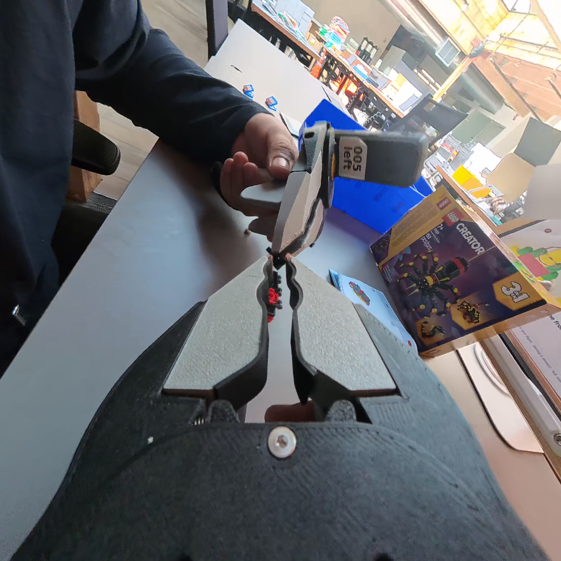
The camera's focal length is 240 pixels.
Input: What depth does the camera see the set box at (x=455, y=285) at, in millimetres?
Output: 292 mm
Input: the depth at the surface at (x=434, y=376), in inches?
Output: 2.7 in
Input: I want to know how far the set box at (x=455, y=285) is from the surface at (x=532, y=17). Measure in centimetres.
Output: 746.1 cm
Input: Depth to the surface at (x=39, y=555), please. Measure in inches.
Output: 1.5 in
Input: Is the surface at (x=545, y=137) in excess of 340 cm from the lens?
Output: No
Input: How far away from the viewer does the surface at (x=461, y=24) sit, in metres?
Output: 4.780 m
